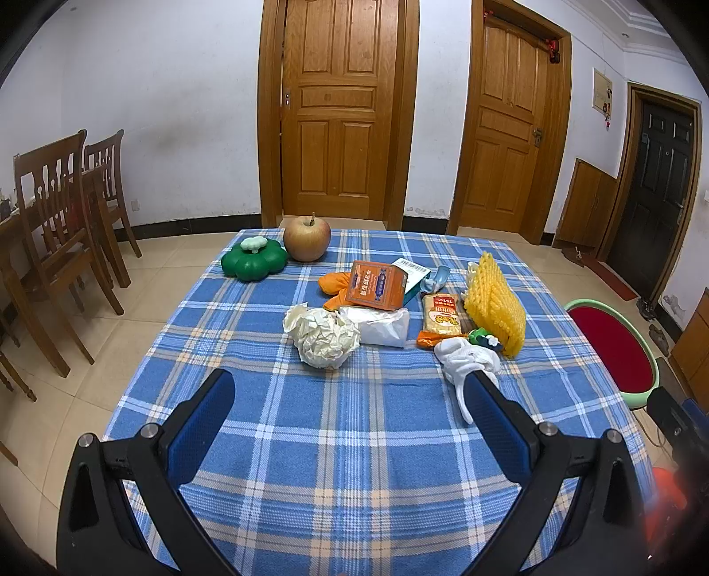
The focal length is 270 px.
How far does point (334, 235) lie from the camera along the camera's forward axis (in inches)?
19.00

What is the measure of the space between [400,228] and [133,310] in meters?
1.80

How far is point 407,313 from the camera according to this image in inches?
10.16

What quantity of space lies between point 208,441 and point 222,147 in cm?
189.6

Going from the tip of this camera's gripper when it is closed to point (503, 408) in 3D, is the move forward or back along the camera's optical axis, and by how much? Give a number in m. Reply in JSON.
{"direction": "back", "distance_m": 0.056}

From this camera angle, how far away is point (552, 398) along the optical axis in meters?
0.21

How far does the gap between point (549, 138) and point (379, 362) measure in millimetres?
2475

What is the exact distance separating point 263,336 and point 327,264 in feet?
0.54

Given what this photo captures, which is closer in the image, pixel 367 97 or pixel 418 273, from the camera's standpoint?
pixel 418 273

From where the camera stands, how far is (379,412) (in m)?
0.21

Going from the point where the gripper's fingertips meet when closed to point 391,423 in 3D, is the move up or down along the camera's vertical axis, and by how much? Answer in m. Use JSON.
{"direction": "down", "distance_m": 0.068}

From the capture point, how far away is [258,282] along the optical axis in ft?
1.14

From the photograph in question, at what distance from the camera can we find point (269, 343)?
0.860 feet

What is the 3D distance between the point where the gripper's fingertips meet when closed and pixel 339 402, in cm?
9.9

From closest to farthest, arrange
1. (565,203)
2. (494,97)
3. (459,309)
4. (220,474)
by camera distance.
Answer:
(220,474) < (459,309) < (494,97) < (565,203)

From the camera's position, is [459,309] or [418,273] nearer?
[459,309]

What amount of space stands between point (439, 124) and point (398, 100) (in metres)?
0.31

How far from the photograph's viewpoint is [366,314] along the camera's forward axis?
0.862ft

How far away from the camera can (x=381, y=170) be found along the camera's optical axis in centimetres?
183.8

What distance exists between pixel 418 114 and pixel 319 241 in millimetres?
1567

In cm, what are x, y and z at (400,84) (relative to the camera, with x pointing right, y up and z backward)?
(31.8, 135.0, -136.3)

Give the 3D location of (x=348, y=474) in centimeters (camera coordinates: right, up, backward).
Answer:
(-0.3, -12.7, -16.0)

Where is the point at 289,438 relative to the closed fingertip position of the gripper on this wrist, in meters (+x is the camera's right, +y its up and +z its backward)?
(-0.047, -0.074, -0.049)

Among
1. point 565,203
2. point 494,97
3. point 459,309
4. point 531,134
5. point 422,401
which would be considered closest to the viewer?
point 422,401

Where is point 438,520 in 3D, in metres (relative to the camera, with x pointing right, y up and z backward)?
(0.058, -0.153, -0.128)

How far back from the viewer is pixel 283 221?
199.6 centimetres
